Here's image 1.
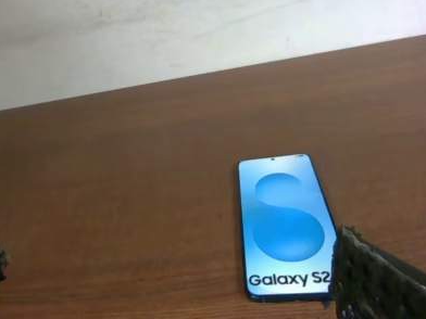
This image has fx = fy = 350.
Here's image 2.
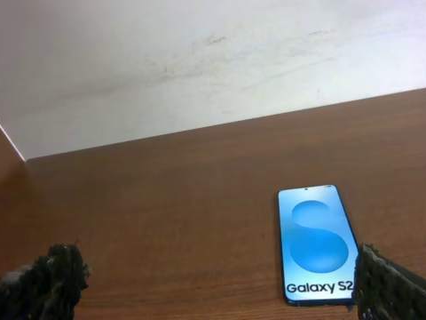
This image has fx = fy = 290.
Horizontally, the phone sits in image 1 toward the right.
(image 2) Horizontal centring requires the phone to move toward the left.
